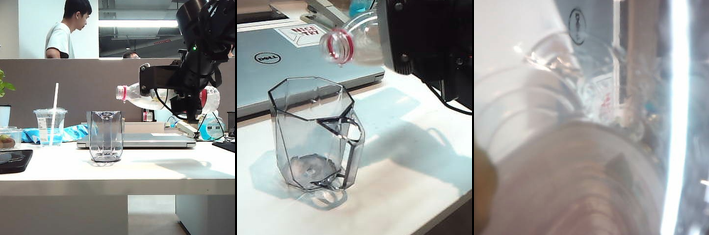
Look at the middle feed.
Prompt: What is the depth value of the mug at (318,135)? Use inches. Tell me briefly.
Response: The mug at (318,135) sits 11.9 in from the camera.

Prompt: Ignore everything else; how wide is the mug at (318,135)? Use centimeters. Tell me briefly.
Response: For the mug at (318,135), the width is 8.8 cm.

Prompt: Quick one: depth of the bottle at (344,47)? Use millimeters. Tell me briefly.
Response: The camera sees the bottle at (344,47) at a depth of 333 mm.

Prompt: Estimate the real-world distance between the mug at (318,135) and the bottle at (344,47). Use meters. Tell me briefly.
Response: The 3D distance between the mug at (318,135) and the bottle at (344,47) comes to 0.099 m.

